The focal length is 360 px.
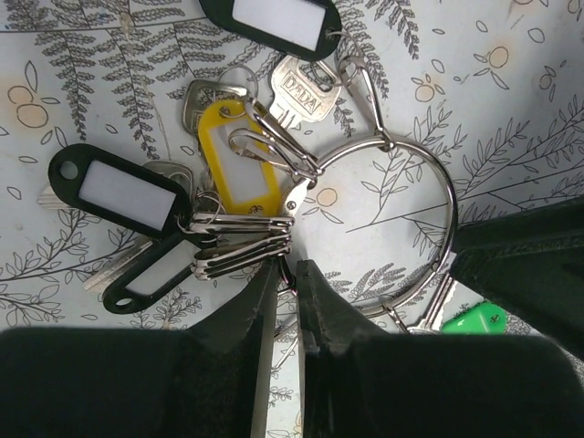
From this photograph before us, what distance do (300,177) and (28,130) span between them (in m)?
0.09

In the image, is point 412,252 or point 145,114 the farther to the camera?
point 412,252

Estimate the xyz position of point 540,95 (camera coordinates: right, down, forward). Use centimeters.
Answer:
(10.5, -5.5, 15.0)

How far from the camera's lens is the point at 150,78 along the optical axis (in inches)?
4.63

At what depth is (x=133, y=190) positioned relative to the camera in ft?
0.42

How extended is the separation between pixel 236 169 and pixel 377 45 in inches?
2.71

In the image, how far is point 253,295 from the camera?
0.330ft

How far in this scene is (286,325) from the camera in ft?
0.53

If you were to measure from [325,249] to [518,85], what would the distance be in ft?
0.35

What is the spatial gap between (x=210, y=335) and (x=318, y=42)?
0.338ft

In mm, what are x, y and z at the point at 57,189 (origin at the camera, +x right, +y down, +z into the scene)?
(-81, -12, 120)

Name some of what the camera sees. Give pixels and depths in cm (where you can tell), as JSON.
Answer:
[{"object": "yellow tag", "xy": [239, 164], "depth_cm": 13.2}, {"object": "keyring", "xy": [449, 195]}]

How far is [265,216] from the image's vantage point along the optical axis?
0.453 ft

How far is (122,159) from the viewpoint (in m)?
0.12

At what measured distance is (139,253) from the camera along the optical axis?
0.443 ft

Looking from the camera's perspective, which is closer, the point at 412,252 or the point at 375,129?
the point at 375,129

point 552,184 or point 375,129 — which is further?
point 552,184

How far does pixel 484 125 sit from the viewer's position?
149 millimetres
